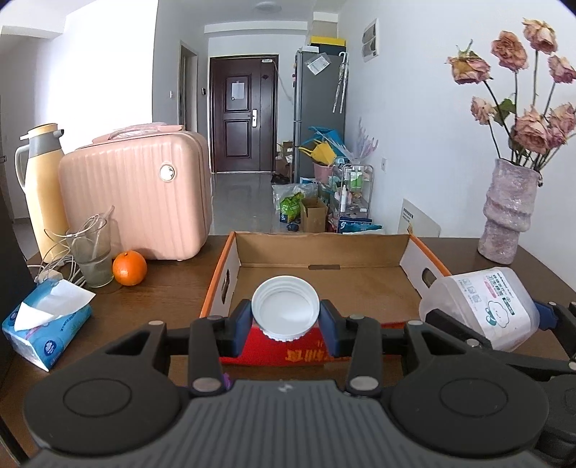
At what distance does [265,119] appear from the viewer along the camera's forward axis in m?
4.32

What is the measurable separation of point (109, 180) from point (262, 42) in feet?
15.05

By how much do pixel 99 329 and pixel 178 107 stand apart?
3.45m

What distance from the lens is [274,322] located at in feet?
0.47

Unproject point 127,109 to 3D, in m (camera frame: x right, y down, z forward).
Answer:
(-1.600, -1.309, 2.128)

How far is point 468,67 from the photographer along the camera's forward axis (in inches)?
10.67

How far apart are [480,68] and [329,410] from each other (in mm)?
457

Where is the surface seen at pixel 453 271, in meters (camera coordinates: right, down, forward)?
(0.346, 0.066, 0.479)

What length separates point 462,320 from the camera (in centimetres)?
12.8

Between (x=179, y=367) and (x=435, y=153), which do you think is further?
(x=435, y=153)

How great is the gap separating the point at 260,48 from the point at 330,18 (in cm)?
150.2

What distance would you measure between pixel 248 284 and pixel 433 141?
1204 millimetres

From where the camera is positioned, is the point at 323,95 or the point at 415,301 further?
the point at 323,95

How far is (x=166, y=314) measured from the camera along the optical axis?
359 mm

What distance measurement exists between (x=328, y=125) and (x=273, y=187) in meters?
0.95

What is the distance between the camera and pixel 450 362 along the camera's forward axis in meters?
0.06

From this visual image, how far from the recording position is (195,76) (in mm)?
3316

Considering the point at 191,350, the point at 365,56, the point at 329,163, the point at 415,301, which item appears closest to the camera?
the point at 191,350

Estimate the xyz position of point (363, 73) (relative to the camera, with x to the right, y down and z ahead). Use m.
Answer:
(0.697, -1.501, 2.026)

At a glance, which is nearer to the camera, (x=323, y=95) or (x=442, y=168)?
(x=442, y=168)

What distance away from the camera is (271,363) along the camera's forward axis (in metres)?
0.28

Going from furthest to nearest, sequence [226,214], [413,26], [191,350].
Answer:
[226,214] → [413,26] → [191,350]

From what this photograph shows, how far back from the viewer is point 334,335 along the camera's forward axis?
0.10 m
